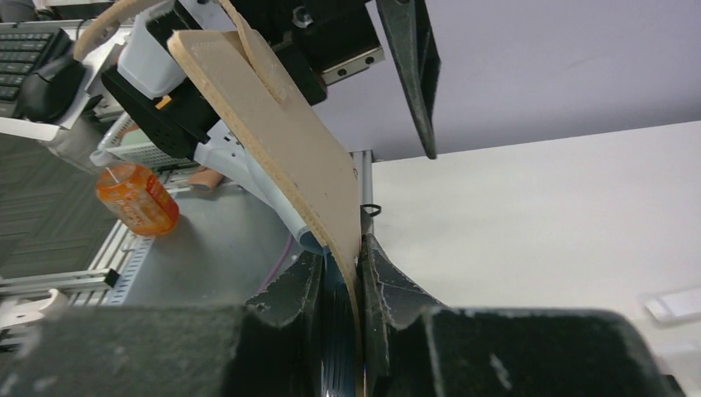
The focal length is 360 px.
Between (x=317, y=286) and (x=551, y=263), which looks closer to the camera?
(x=317, y=286)

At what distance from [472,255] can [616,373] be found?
0.59 m

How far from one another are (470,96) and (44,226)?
101.37 inches

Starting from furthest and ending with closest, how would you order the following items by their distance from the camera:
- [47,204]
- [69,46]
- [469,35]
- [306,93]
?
1. [47,204]
2. [469,35]
3. [69,46]
4. [306,93]

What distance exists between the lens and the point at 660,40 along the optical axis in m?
0.62

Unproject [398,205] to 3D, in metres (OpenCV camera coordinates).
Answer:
(0.095, 0.011, 0.689)

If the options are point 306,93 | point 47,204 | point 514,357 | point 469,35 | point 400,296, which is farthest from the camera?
point 47,204

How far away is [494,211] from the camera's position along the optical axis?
2.080ft

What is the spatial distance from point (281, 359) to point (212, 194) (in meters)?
0.82

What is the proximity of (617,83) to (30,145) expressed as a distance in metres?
3.91

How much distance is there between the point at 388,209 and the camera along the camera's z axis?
687 mm

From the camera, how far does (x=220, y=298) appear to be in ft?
2.03

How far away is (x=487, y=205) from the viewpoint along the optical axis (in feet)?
2.12

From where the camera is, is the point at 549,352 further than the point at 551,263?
No

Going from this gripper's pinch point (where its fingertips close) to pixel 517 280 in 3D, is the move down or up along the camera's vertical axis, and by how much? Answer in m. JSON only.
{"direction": "down", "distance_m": 0.106}

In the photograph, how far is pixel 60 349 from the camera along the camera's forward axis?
0.03 metres

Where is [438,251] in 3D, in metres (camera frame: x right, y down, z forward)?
(0.151, 0.087, 0.601)

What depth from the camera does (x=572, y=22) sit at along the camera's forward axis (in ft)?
1.98

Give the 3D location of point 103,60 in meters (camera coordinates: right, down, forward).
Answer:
(-0.329, -0.187, 0.476)

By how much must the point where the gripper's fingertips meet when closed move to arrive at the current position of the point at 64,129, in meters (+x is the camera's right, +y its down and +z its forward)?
(-0.345, -0.102, 0.281)

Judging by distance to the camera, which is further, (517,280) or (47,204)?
(47,204)

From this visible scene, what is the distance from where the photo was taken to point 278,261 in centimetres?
65.0

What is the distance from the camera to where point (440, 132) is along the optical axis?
2.552ft

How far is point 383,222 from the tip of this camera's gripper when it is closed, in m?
0.52

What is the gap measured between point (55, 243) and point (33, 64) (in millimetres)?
2037

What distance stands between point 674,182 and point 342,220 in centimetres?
73.0

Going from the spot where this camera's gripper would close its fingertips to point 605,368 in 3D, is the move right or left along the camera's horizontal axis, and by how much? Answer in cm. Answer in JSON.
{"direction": "right", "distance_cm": 2.4}
